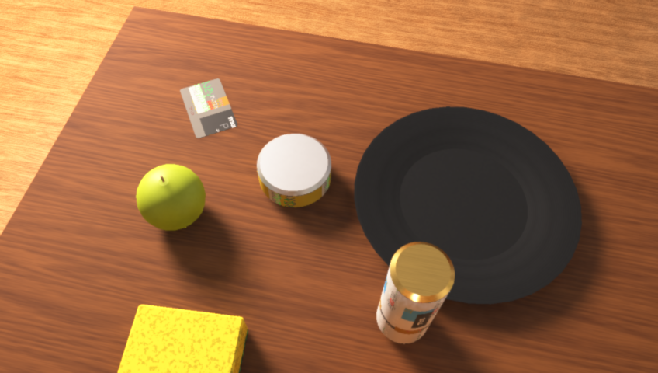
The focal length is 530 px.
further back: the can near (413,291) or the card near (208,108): card
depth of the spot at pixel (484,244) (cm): 58.7
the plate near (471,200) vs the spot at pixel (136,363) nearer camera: spot at pixel (136,363)
